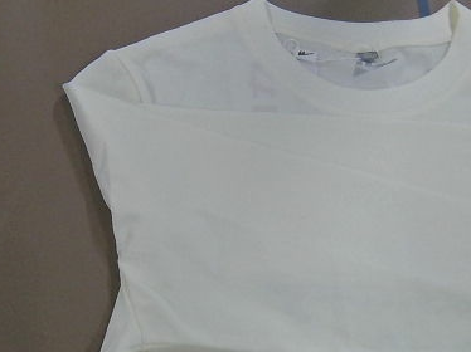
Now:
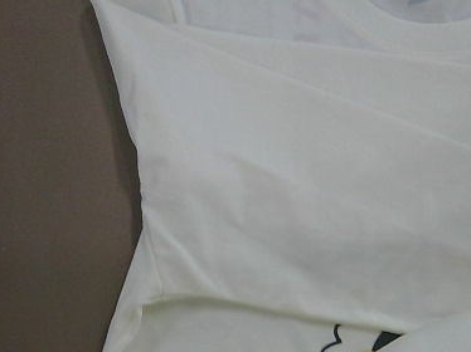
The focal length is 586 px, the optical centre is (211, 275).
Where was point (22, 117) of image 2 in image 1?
out of view
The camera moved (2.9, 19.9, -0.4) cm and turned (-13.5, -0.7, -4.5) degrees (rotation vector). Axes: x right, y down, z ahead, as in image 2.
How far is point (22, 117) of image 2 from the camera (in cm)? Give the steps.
In image 1: out of view, so can't triangulate
Estimated depth: about 36.1 cm
